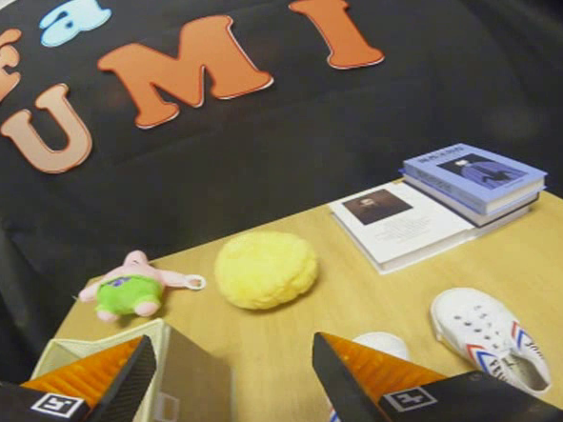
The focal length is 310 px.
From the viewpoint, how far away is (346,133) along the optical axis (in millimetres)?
770

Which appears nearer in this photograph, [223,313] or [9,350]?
[223,313]

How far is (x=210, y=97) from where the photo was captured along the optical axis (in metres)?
0.69

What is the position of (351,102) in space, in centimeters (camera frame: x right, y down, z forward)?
(18.6, -31.5, 73.8)

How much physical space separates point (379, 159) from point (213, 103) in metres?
0.46

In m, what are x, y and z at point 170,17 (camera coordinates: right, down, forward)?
(-0.240, -0.553, 0.590)

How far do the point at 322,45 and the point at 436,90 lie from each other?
1.134ft

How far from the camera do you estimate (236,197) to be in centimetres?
80.6

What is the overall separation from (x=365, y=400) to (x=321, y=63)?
2.563ft

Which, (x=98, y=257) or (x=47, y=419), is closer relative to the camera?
(x=47, y=419)

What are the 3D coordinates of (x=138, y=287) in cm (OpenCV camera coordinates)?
(-24.1, 14.8, 47.6)

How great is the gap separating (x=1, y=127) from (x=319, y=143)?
91.9 centimetres

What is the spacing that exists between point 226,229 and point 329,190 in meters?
0.30

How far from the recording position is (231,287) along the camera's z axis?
1.334 feet

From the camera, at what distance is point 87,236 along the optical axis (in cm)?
79.3

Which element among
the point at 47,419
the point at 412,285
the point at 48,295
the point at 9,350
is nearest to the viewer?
the point at 47,419

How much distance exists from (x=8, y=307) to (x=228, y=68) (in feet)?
3.46

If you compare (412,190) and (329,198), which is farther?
(329,198)

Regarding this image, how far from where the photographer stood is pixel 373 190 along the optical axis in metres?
0.68

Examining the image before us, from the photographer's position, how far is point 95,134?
26.97 inches

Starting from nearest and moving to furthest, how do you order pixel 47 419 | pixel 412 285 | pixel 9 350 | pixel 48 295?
pixel 47 419 < pixel 412 285 < pixel 9 350 < pixel 48 295

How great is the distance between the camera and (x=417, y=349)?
0.29 meters

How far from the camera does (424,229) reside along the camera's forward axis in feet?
1.55
